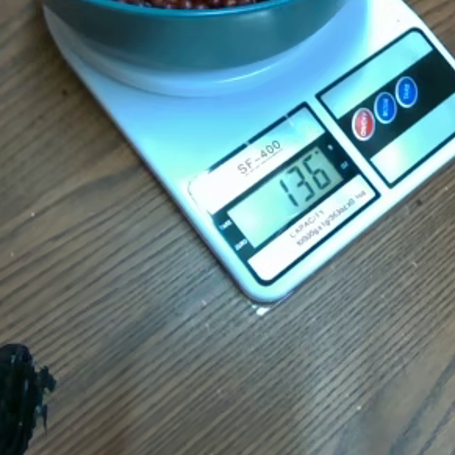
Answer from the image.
Assuming grippers parked at each side edge of the image and the closer one picks things up, will the right gripper pick up the round blue MODE button at x=405, y=85?
yes

If the photo were rotated 90 degrees clockwise, would the display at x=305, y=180 appear below or above the round blue MODE button at x=405, y=85?
above

A caption banner slides in from one edge of the photo. From which edge, bottom or top, must it come to cover the display before the round blue MODE button at x=405, y=85?
bottom

